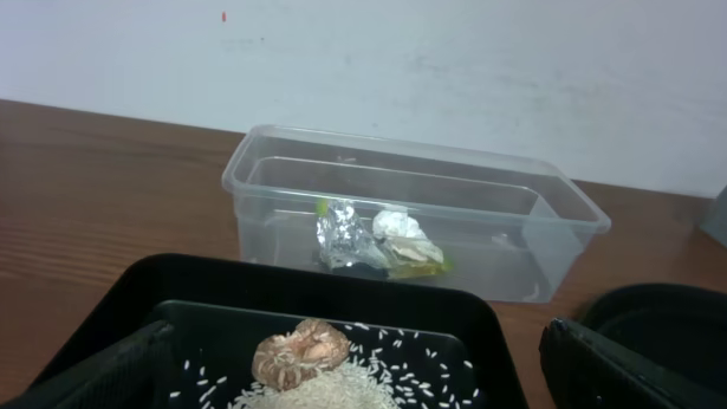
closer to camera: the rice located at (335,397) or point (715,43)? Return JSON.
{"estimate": "rice located at (335,397)"}
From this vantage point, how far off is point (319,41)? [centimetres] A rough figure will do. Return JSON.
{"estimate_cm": 54}
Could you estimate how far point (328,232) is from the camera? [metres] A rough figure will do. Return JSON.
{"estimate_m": 0.31}
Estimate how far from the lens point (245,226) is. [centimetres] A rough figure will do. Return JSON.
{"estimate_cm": 30}
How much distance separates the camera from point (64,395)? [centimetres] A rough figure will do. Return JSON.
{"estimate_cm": 6}
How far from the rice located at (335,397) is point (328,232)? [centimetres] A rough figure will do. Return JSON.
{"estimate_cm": 12}
